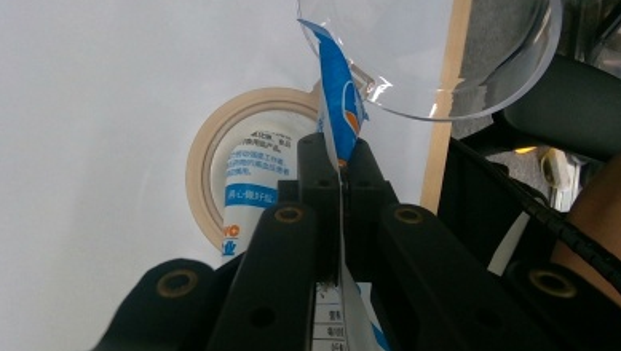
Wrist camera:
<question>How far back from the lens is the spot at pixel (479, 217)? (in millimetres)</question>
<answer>349 millimetres</answer>
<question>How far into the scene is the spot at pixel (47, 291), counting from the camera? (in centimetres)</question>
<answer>20.5 centimetres</answer>
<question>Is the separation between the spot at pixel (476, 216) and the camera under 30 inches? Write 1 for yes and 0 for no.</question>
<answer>1</answer>
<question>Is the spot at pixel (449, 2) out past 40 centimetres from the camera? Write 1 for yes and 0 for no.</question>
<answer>0</answer>
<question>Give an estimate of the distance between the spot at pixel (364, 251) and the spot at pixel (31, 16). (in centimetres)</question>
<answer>25.2 centimetres</answer>
